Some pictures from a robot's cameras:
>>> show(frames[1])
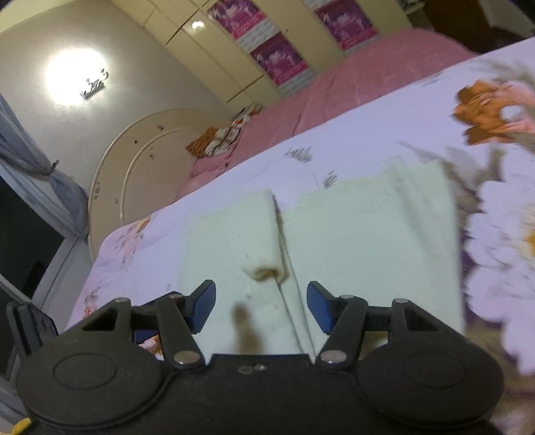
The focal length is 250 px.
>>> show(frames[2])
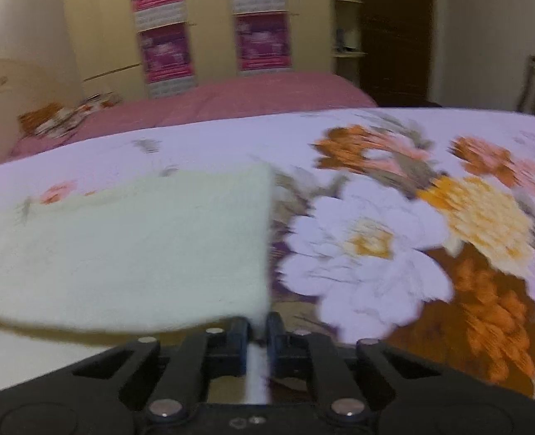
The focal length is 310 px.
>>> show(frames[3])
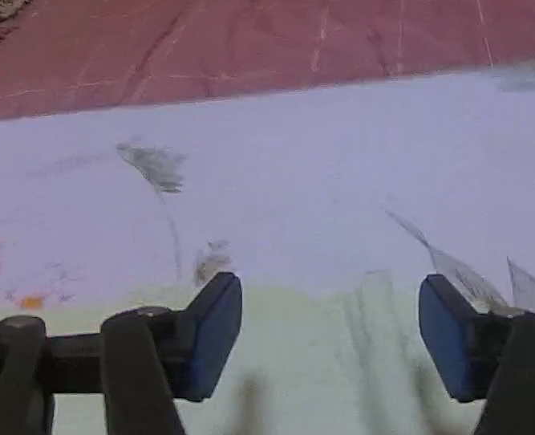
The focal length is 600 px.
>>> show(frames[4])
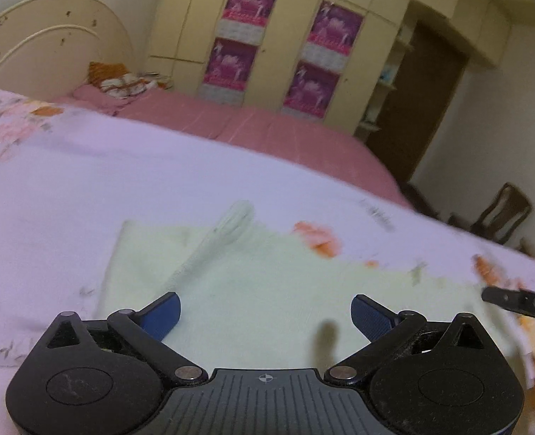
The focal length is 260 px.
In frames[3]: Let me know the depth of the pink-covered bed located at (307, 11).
~1.141 m
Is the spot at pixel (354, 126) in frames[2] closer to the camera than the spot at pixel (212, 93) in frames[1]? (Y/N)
Y
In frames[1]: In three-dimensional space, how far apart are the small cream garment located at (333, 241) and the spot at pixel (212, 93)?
~2.725 m
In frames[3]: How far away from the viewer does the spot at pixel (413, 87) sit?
~0.349 m
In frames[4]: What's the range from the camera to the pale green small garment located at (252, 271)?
~0.192 m
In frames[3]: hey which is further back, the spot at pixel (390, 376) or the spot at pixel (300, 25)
the spot at pixel (300, 25)
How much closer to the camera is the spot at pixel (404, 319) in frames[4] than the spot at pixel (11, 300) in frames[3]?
0.191 m
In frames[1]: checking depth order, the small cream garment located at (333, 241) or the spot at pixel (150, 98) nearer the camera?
the small cream garment located at (333, 241)
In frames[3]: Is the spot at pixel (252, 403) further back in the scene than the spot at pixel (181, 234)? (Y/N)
N
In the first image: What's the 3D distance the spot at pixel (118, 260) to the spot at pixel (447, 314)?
~0.755 m
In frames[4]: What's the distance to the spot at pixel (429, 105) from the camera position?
~2.575 m
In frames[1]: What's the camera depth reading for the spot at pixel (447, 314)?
~0.102 m
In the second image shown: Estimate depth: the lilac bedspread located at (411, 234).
~0.211 m
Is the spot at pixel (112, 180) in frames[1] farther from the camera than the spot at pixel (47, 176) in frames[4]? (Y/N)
Y
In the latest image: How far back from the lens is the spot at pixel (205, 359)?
~0.126 m
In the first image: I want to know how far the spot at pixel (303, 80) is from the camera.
~2.114 m
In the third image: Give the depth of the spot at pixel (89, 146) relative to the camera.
~0.372 m
